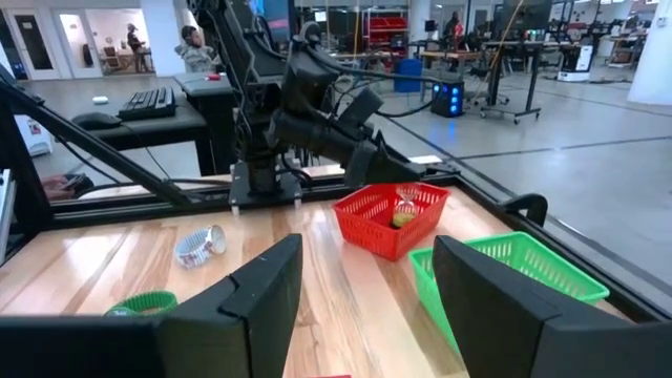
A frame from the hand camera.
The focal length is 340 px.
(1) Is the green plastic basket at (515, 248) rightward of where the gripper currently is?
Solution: yes
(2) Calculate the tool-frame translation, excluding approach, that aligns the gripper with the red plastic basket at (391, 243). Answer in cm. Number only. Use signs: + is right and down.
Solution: [5.9, 16.3]
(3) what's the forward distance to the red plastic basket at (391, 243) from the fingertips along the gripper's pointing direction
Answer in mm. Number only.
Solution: 295
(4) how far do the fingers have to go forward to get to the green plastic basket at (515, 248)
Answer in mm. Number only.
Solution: 255
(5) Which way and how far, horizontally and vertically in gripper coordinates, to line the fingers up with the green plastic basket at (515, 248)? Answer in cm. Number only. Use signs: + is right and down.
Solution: [19.8, 14.8]
